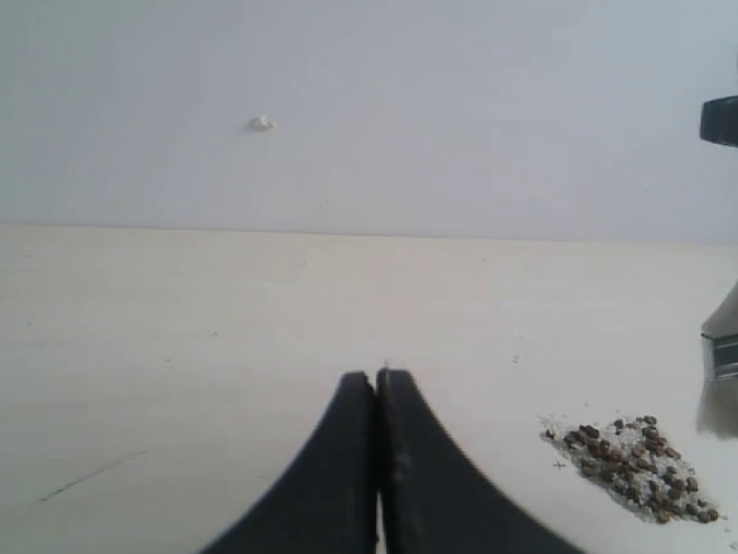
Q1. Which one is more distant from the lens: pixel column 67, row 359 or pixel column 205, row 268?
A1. Pixel column 205, row 268.

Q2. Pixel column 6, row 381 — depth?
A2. 413 millimeters.

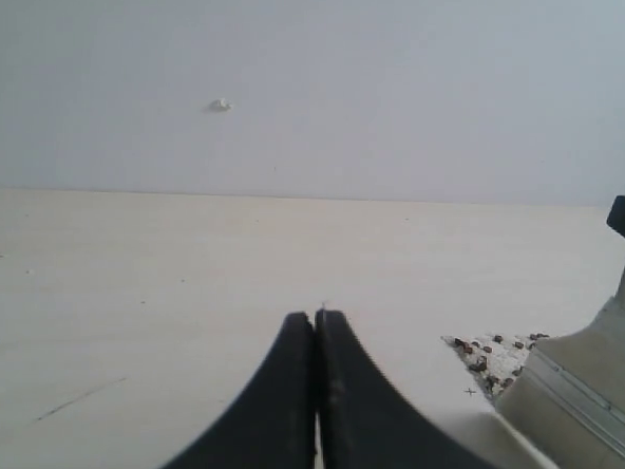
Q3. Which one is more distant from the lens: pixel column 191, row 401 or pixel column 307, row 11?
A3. Pixel column 307, row 11.

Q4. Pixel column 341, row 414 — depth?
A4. 77 millimeters.

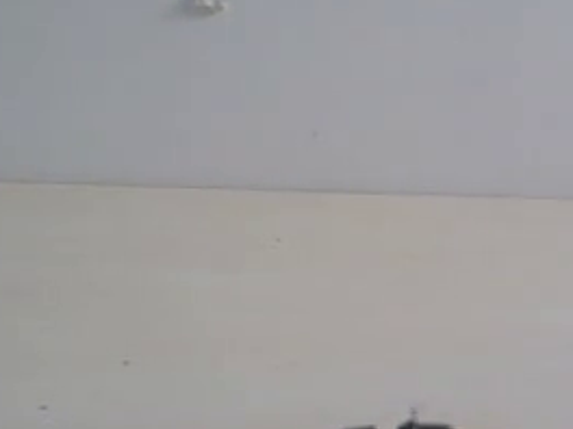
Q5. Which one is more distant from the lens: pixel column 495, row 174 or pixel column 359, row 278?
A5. Pixel column 495, row 174.

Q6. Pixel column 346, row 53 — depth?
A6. 673 millimeters.

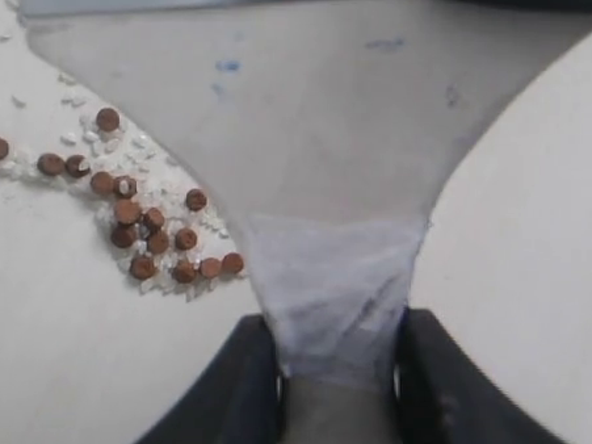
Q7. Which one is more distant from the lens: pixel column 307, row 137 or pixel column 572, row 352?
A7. Pixel column 572, row 352.

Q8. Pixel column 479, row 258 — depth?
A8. 270 millimeters.

